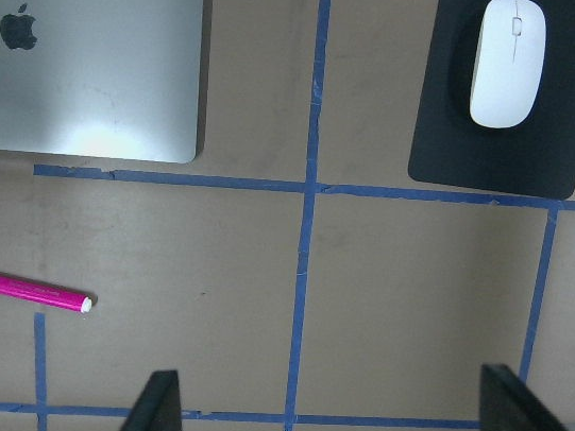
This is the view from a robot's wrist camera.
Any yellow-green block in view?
No.

The mouse — depth? Roughly is fine. Write numbers in words. If something is missing from the image, reply 'unknown'.
Four hundred nineteen millimetres.

Give me the direct distance from the spot at pixel x=496, y=22 to the spot at pixel x=0, y=143. Roughly is fine. Write numbers in words.
Four hundred forty-one millimetres.

Could you estimate how far the spot at pixel x=171, y=70 is from the camera? Roughly is fine. Write numbers in words.
Four hundred twenty-three millimetres.

